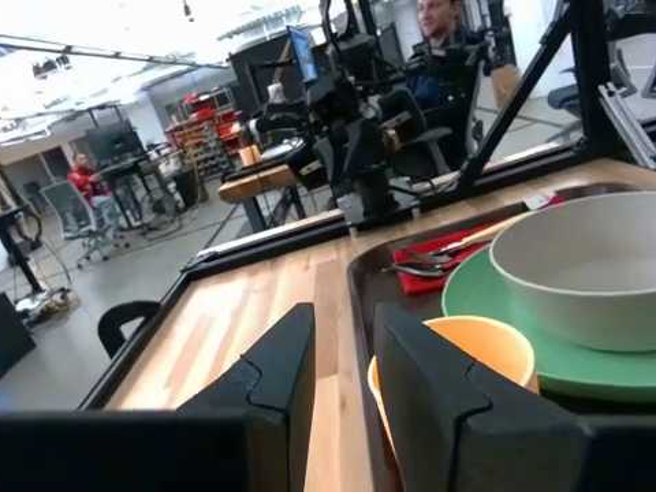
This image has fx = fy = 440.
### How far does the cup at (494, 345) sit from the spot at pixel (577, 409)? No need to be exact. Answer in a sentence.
That's roughly 9 centimetres.

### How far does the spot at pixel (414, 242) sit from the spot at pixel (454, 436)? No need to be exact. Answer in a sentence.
That's roughly 56 centimetres.

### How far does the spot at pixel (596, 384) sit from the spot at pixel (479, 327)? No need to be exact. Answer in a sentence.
That's roughly 8 centimetres.

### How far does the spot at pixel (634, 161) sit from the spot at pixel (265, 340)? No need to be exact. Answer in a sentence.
That's roughly 75 centimetres.

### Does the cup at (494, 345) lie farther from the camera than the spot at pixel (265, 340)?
yes

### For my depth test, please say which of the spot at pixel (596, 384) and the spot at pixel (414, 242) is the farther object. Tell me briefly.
The spot at pixel (414, 242), by depth.

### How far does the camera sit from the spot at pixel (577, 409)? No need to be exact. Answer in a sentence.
The depth is 30 centimetres.

